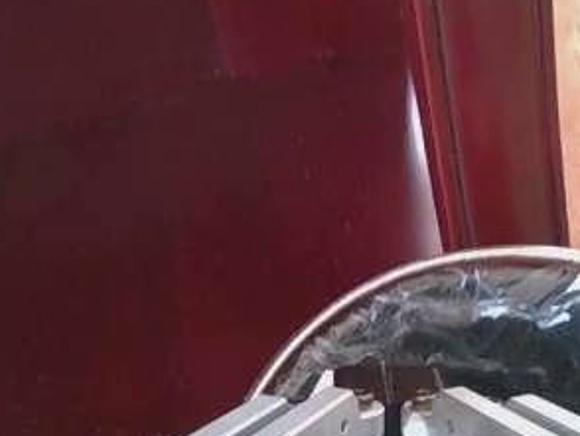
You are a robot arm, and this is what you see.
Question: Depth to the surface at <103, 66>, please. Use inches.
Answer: roughly 29.8 inches

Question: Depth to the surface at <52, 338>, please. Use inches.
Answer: roughly 23.9 inches

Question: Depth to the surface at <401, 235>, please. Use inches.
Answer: roughly 23.6 inches

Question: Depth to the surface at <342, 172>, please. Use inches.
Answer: roughly 26.1 inches

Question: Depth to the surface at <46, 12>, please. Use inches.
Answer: roughly 28.3 inches

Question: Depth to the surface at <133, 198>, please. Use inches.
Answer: roughly 27.3 inches

